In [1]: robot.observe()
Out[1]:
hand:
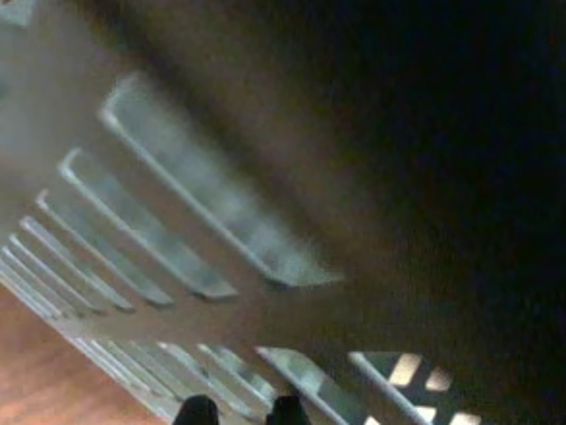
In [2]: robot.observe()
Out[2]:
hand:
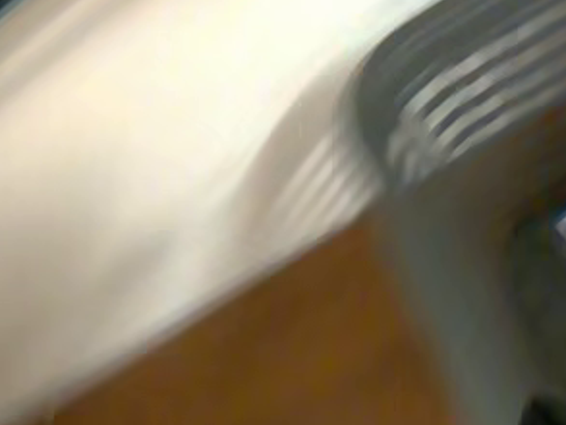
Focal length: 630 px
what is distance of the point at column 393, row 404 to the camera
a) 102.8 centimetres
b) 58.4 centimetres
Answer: b) 58.4 centimetres
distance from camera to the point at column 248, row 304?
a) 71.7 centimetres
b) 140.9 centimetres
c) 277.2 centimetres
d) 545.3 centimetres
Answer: a) 71.7 centimetres
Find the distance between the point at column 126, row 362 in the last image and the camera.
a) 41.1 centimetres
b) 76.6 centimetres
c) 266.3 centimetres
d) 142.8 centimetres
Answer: b) 76.6 centimetres
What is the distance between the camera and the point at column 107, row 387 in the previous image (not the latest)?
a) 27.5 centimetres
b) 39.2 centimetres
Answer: a) 27.5 centimetres
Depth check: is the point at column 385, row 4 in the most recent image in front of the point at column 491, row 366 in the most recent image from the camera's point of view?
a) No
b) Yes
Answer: a) No
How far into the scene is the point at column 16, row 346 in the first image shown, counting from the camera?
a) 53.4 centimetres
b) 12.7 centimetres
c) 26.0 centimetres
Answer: c) 26.0 centimetres
